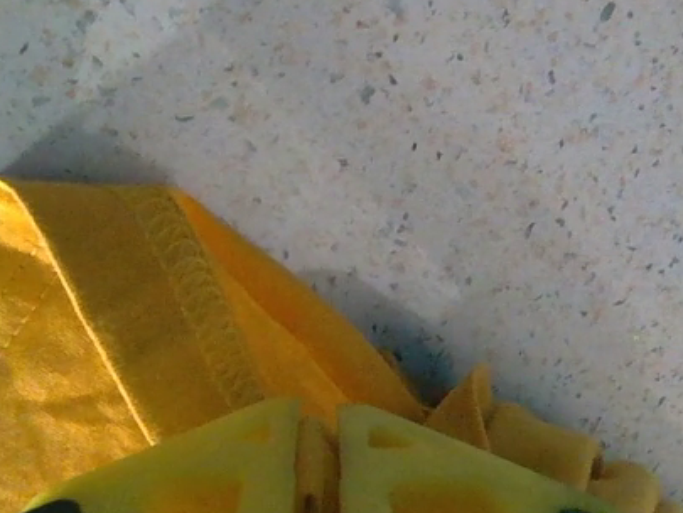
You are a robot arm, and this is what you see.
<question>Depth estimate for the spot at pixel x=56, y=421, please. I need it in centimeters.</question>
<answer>12.2</answer>
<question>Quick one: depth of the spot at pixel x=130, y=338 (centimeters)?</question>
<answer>10.2</answer>
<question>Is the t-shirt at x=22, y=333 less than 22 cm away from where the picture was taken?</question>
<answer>Yes.</answer>
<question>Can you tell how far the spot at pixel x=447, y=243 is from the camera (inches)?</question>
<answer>6.2</answer>
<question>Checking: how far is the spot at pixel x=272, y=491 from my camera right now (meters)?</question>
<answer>0.068</answer>
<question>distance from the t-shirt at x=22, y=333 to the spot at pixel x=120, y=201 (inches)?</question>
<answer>1.2</answer>
